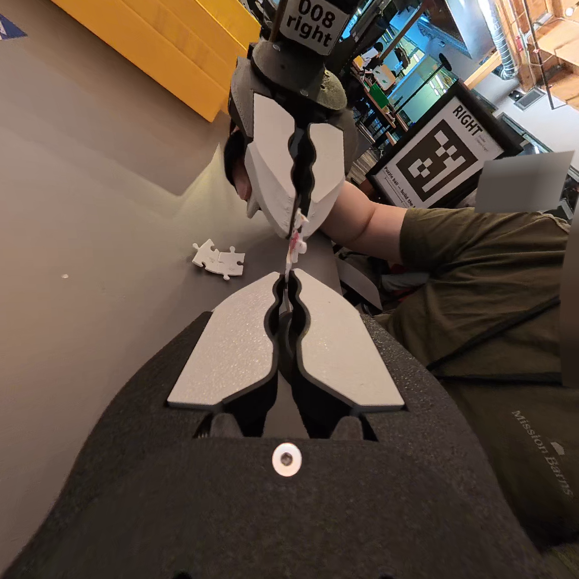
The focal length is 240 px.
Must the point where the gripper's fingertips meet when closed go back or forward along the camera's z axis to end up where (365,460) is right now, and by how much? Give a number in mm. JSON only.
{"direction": "back", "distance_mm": 94}

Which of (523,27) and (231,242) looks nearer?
(231,242)

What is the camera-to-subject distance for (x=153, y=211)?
0.715ft

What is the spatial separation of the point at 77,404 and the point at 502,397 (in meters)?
0.405

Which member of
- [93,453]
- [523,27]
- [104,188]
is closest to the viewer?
[93,453]

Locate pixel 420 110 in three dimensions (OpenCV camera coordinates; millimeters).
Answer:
(2697, -3675, 4989)

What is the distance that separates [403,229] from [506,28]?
691.9 centimetres

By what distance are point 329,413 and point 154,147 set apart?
0.305 metres

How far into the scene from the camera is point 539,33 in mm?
4318

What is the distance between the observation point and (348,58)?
1405 millimetres

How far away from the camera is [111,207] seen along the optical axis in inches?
7.63

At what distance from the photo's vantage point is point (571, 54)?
12.975 ft

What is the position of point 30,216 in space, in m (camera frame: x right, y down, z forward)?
(-0.166, -0.047, 0.155)

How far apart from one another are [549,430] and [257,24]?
2.264ft

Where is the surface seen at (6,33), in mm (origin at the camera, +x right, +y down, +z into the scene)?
(-242, -219, 208)

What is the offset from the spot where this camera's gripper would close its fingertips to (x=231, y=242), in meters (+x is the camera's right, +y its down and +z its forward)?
(-0.062, -0.043, 0.120)

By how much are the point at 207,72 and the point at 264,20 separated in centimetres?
127.3

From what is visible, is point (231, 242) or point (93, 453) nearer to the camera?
point (93, 453)

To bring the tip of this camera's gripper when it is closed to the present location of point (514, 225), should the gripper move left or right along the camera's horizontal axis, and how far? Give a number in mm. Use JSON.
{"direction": "right", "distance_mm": 328}

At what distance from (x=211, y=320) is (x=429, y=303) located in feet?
1.310

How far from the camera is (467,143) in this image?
2.058 ft

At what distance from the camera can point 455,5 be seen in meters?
4.478

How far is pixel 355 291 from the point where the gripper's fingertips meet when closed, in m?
0.520

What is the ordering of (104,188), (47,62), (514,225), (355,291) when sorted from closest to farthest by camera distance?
(104,188) → (47,62) → (514,225) → (355,291)

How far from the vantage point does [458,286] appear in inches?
14.70

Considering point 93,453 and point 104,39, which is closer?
point 93,453

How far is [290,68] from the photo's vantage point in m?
0.166
